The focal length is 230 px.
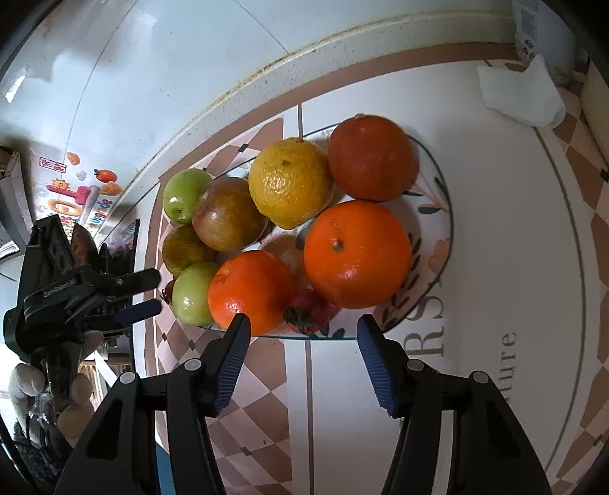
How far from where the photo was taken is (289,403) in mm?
177

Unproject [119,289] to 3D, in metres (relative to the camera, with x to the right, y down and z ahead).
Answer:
(-0.145, 0.024, 0.143)

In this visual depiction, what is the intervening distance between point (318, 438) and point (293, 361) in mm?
74

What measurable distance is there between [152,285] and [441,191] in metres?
0.226

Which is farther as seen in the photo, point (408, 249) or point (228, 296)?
point (228, 296)

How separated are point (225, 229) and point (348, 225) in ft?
0.324

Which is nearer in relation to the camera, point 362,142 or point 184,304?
point 362,142

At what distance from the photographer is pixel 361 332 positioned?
0.347ft

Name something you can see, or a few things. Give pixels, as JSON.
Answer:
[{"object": "crumpled tissue", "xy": [519, 93]}]

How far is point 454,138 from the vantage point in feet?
0.455

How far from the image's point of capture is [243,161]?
25.8cm

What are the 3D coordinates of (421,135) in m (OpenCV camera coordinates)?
(0.096, -0.100, 0.154)

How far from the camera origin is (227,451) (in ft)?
0.671

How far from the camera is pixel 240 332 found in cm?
10.1

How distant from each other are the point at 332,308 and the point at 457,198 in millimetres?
117

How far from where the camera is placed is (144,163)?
36.0 centimetres

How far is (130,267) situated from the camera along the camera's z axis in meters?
0.411
